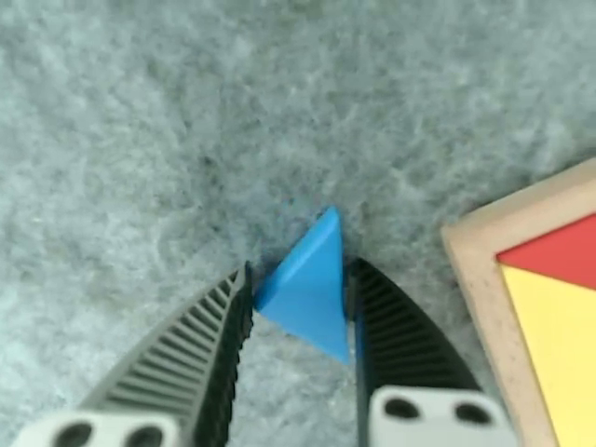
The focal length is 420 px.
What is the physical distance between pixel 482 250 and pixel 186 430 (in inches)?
3.11

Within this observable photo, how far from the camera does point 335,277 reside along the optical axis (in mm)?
108

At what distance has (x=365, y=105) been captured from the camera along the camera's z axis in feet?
0.326

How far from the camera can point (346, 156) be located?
0.104 meters

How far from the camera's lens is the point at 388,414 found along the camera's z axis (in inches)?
2.90

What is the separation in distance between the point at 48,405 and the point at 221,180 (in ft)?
0.310

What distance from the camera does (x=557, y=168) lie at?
0.106 metres

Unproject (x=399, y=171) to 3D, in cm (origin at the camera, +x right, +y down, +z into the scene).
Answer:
(2.8, -1.2, 10.5)

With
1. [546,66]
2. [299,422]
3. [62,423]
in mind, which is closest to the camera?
[62,423]

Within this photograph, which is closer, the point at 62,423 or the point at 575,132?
the point at 62,423

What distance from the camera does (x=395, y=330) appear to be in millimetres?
94

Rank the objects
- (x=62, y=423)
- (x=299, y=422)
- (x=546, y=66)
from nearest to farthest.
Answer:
(x=62, y=423), (x=546, y=66), (x=299, y=422)

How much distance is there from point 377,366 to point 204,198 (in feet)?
0.186

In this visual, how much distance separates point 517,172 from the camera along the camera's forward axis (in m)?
0.107

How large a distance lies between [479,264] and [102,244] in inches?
3.82

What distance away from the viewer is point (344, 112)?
0.100m

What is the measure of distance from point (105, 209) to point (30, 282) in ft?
0.103

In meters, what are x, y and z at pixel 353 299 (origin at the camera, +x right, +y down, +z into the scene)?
(0.017, 0.021, 0.110)

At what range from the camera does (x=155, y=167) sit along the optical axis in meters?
0.104

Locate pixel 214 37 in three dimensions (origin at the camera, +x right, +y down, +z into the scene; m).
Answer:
(-0.016, -0.040, 0.094)

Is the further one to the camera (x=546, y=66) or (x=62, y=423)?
(x=546, y=66)

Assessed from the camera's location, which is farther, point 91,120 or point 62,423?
point 91,120

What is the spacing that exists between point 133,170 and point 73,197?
1.7 cm
